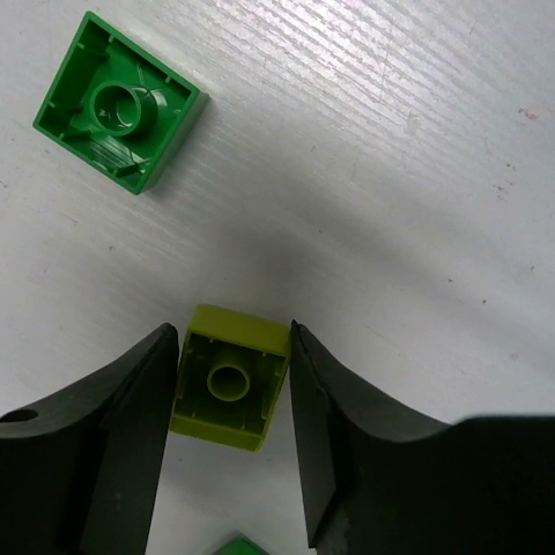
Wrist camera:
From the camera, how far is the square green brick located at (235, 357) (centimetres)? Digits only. 13.8
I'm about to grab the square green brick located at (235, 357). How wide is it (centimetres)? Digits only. 3.1
